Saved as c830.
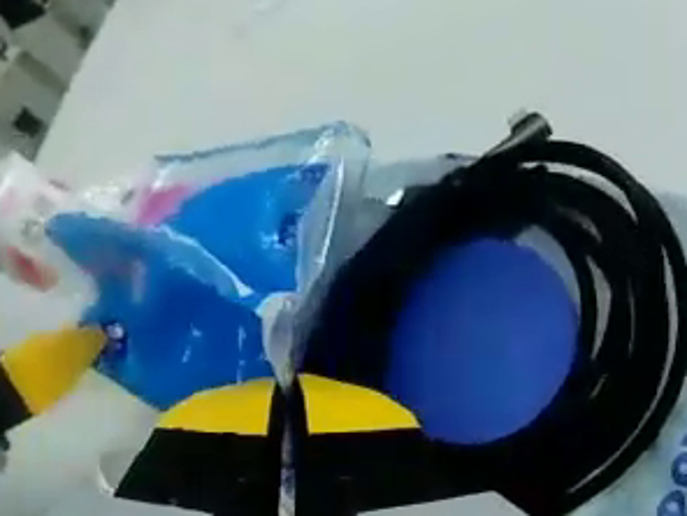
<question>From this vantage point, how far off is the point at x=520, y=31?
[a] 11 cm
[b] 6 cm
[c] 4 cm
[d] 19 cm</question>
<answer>d</answer>
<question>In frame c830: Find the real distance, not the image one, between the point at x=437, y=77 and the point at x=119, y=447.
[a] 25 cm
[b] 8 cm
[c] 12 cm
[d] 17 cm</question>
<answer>a</answer>
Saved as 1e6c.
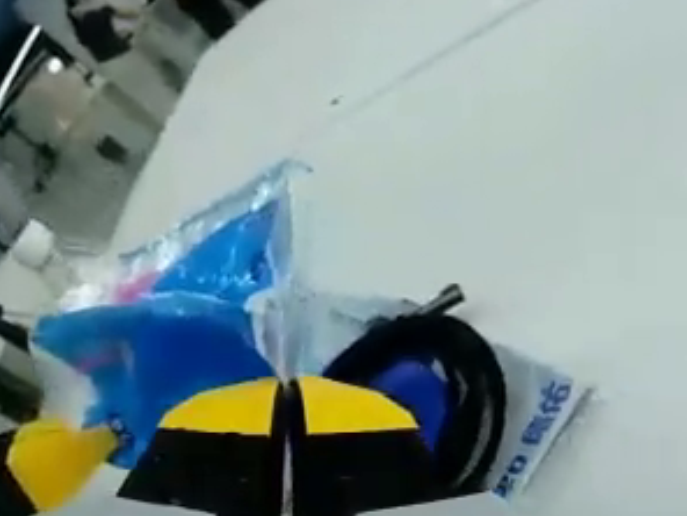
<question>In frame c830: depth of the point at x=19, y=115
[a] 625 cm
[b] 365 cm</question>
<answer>b</answer>
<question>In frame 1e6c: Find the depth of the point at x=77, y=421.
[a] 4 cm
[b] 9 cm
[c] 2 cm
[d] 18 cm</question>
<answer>d</answer>
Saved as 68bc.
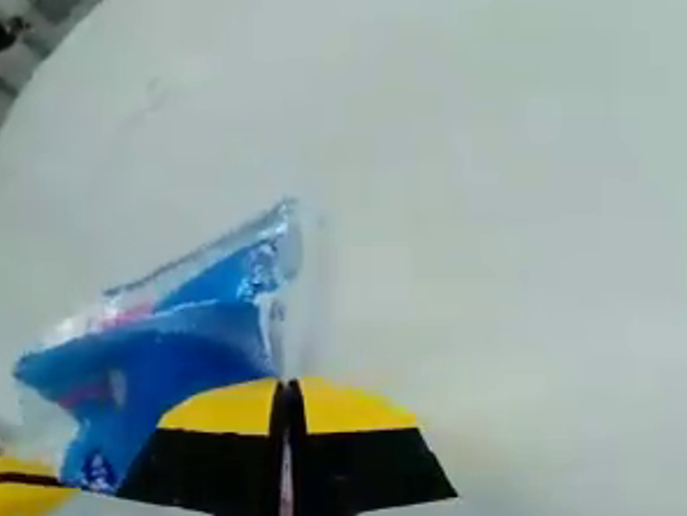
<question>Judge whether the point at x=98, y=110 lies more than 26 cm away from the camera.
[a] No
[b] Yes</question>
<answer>b</answer>
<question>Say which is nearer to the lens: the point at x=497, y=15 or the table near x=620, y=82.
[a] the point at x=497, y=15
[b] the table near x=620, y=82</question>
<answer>b</answer>
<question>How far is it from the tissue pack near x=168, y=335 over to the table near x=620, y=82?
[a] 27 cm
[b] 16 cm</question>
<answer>b</answer>
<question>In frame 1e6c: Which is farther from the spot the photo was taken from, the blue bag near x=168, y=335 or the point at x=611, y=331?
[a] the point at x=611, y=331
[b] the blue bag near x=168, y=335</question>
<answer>a</answer>
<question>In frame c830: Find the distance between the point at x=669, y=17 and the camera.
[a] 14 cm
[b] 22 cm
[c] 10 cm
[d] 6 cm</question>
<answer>a</answer>
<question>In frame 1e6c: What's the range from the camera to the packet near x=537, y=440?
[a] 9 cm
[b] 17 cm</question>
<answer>b</answer>
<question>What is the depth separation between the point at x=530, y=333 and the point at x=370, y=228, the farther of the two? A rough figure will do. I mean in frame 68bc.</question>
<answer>5 cm</answer>
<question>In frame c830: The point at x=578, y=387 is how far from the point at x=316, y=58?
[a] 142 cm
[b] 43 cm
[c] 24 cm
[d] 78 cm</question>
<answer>c</answer>
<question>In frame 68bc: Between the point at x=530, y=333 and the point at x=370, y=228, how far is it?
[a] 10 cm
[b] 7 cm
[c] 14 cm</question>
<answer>b</answer>
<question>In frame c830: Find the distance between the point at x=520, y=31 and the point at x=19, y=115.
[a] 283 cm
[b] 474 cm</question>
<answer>b</answer>
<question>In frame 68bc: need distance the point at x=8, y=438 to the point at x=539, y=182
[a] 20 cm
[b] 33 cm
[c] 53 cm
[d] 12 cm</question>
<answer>b</answer>
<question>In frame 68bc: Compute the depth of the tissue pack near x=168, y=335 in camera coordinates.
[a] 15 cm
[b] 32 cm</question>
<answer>a</answer>
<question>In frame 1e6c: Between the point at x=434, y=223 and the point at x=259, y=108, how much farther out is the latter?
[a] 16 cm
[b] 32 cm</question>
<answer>b</answer>
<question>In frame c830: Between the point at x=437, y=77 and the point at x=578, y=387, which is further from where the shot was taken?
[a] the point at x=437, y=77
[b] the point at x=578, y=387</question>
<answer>a</answer>
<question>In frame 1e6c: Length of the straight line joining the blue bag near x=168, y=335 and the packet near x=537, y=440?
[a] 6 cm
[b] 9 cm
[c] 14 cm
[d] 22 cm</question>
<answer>c</answer>
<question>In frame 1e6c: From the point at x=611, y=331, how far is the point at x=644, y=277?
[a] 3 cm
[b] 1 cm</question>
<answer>a</answer>
